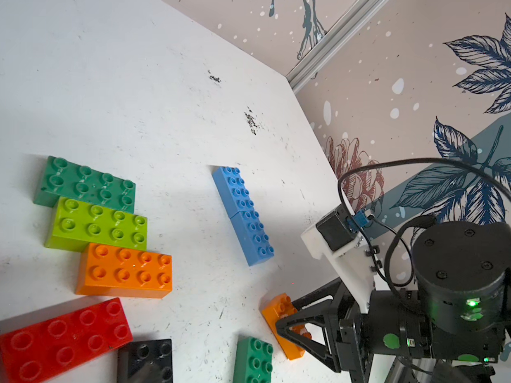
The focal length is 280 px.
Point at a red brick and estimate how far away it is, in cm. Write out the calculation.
Pixel: (62, 344)
Edge pixels: (51, 319), (69, 370)
Apparent size = √((69 - 51)² + (370 - 319)²) = 54 px
Physical size ≈ 3.1 cm
Distance = focal length × physical size / apparent size = 280 × 3.1 / 54 = 16.1 cm
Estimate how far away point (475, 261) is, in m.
0.18
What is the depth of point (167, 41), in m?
0.44
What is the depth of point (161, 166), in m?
0.32
